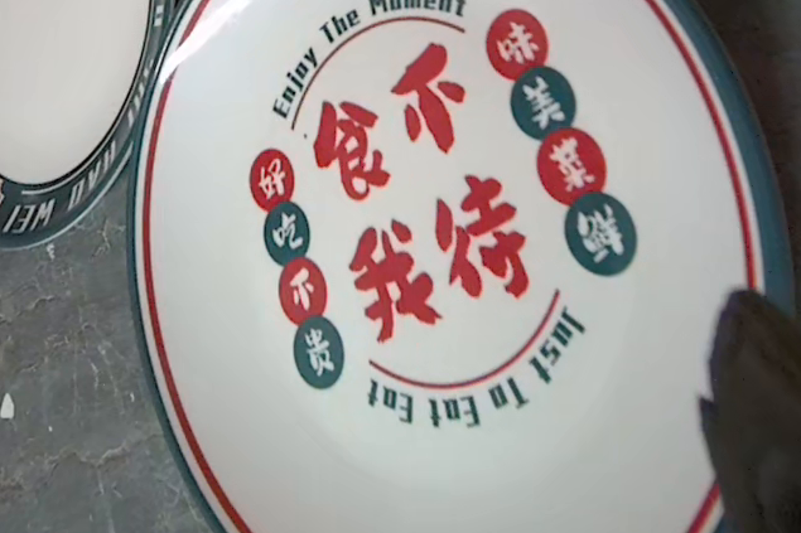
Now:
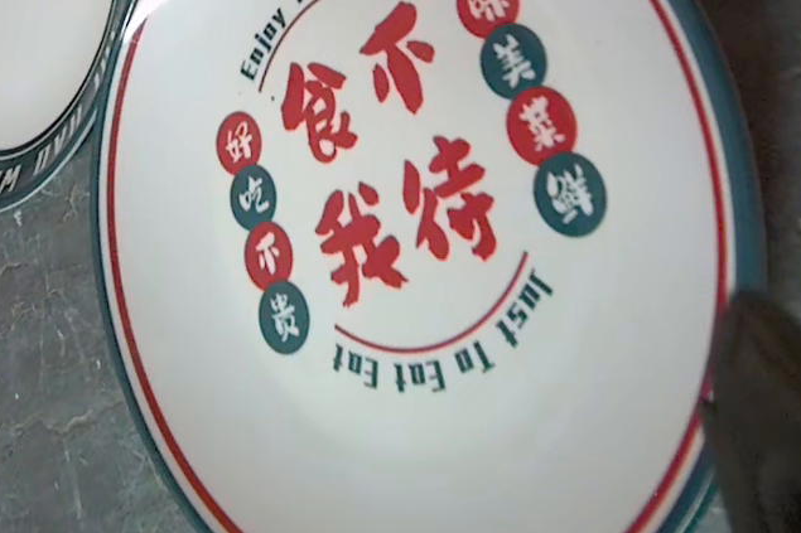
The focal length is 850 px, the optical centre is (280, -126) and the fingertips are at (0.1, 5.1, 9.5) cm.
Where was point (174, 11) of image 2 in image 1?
[209, 51]
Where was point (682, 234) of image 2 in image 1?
[711, 273]
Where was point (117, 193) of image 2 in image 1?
[153, 228]
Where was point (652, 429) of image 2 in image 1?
[685, 465]
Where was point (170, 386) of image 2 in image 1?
[206, 418]
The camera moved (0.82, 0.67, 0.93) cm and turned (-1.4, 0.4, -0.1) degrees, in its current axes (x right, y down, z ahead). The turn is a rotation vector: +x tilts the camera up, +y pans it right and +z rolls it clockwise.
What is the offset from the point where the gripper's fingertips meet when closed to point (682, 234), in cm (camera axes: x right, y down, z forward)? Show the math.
Same point in image 1: (711, 273)
Lens distortion: small
With the camera's turn undone = (711, 273) rotated by (1.4, -0.4, 0.1) degrees = (698, 247)
Shift in x = 698 - 682 = 16 px
Pixels from centre = 698 - 280 = 418 px
Depth = (focal length * move right - pixels from centre * move ahead) / shift = (850 * 0.82 - 418 * 0.93) / 16 = (697 - 388.74) / 16 = 308.26 / 16 = 19.3 cm
Right of the camera ≈ 9.1 cm
Down from the camera ≈ 7.6 cm
Offset = (right, down, depth) - fingertips = (9.1, 7.6, 19.3) - (0.1, 5.1, 9.5) = (9.0, 2.5, 9.8) cm
Between the fingers? no
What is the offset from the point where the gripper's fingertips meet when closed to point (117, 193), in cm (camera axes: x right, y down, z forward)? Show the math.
Same point in image 1: (153, 228)
Lens distortion: small
With the camera's turn undone = (153, 228) rotated by (1.4, -0.4, 0.1) degrees = (148, 204)
Shift in x = 148 - 117 = 31 px
Pixels from centre = 148 - 280 = -132 px
Depth = (focal length * move right - pixels from centre * move ahead) / shift = (850 * 0.82 - (-132) * 0.93) / 31 = (697 - (-122.76)) / 31 = 819.76 / 31 = 26.4 cm
Right of the camera ≈ -5.1 cm
Down from the camera ≈ 9.3 cm
Offset = (right, down, depth) - fingertips = (-5.1, 9.3, 26.4) - (0.1, 5.1, 9.5) = (-5.2, 4.2, 16.9) cm
Between the fingers? no
